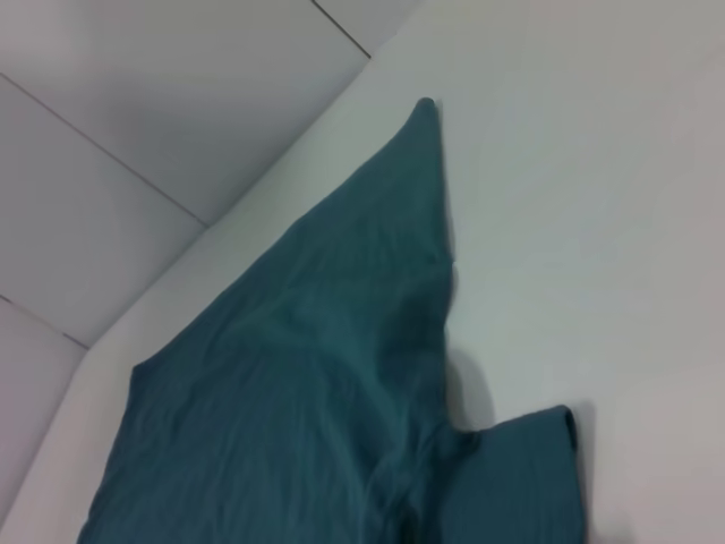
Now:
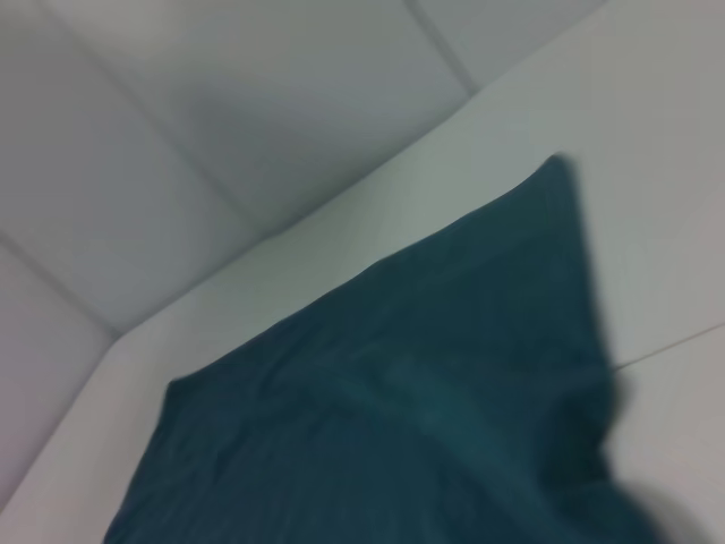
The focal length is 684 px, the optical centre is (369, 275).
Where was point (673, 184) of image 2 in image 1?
[504, 105]
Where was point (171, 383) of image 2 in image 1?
[136, 368]
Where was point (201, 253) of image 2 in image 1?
[151, 250]
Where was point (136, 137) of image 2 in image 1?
[67, 151]
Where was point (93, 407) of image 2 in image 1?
[74, 409]
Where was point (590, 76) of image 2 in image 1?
[455, 24]
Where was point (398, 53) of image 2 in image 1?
[290, 32]
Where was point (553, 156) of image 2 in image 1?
[421, 101]
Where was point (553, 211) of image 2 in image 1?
[421, 148]
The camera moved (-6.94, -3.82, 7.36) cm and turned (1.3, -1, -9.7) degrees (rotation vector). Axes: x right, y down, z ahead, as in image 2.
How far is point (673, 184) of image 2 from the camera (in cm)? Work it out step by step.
Match in image 1: (504, 105)
Lens distortion: small
With the camera's turn undone = (504, 105) rotated by (-1.3, 1, 9.7) degrees = (541, 147)
Parallax in x = 541 - 673 = -132 px
Pixels from centre = 541 - 369 = 172 px
Depth = (focal length * move right - pixels from centre * move ahead) / parallax = (684 * (-6.94) - 172 * 7.36) / (-132) = (-4746.96 - 1265.92) / (-132) = -6012.88 / (-132) = 45.6 cm
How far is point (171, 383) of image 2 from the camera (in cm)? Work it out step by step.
Match in image 1: (136, 368)
Lens distortion: small
With the camera's turn undone = (136, 368) rotated by (-1.3, 1, 9.7) degrees = (135, 344)
Parallax in y = 344 - 383 = -39 px
Pixels from centre = 344 - 275 = 69 px
Depth = (focal length * move down - pixels from centre * move ahead) / parallax = (684 * (-3.82) - 69 * 7.36) / (-39) = (-2612.88 - 507.84) / (-39) = -3120.72 / (-39) = 80.0 cm
